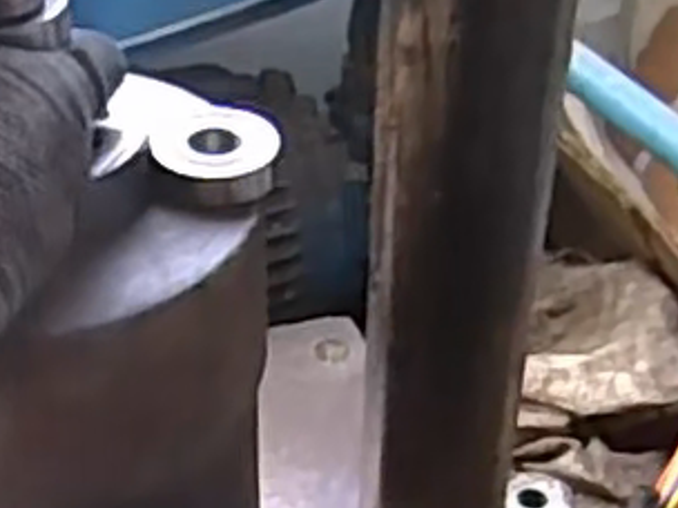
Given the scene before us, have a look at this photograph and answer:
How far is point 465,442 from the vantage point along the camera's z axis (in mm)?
571

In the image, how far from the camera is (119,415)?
395 millimetres

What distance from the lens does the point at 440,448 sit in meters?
0.574

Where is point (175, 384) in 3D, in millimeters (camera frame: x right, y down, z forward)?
(-48, 39, 408)

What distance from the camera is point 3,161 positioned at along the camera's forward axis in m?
0.341

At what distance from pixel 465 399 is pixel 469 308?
0.049 meters

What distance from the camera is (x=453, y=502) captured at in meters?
0.591

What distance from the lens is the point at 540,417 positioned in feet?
2.637

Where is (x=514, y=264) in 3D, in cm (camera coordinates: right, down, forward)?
(6.5, 0.4, 51.2)

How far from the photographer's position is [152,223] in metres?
0.425

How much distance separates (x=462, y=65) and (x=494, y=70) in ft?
0.040

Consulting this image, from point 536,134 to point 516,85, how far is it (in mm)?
24

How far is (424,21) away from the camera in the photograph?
17.52 inches

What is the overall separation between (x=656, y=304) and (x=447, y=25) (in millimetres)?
490

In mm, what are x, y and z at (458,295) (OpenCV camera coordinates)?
(45, 16, 523)

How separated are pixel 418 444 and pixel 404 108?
16.6cm

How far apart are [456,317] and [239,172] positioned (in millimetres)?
136

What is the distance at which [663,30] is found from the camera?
1204mm
